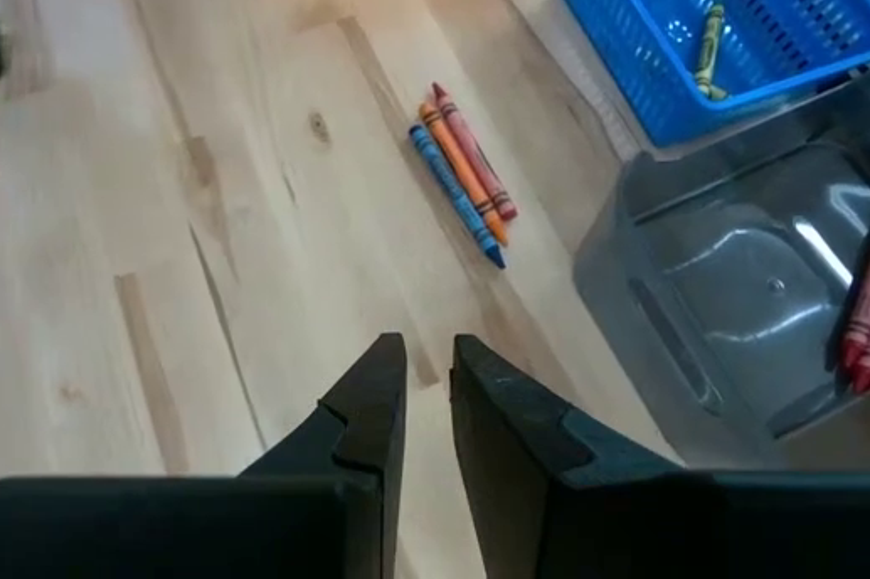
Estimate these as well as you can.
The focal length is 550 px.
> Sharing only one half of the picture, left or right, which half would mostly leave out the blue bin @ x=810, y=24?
Left.
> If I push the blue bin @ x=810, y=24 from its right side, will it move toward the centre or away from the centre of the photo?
Toward the centre.
